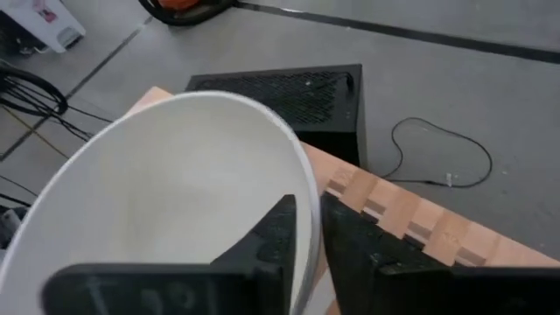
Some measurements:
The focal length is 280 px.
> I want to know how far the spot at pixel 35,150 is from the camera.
Around 1.952 meters.
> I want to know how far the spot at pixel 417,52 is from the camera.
Around 1.531 meters.
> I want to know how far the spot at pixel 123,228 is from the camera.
Around 0.178 meters.
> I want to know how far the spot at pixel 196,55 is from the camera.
Around 2.020 meters.
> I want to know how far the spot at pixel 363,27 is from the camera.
Around 1.734 meters.
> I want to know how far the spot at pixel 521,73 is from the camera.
Around 1.308 meters.
